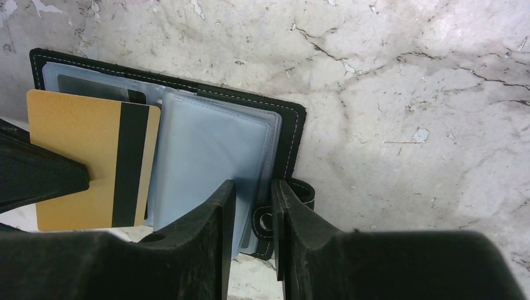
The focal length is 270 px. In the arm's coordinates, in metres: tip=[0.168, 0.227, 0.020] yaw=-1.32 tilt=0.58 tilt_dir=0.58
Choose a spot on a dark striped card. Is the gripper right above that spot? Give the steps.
Dark striped card: pixel (100, 131)
Spot straight below the gripper: (255, 183)
Offset right in the picture: about -0.075 m
Offset up in the picture: about 0.031 m
Picture right, in the arm's axes = (cos(yaw), sin(yaw)) = (cos(-1.32), sin(-1.32)) = (0.248, -0.969)
Picture up, in the arm's axes = (-sin(yaw), cos(yaw)) = (0.969, 0.248)
Move = offset right * picture right + offset up * picture up = -0.075 * (0.248, -0.969) + 0.031 * (0.969, 0.248) = (0.011, 0.080) m
Target = tip + move = (0.168, 0.227) + (0.011, 0.080) = (0.179, 0.307) m
Distance to move = sqrt(0.011^2 + 0.080^2) = 0.081 m
Lined up (within 0.02 m)? 0.081 >= 0.02, so no
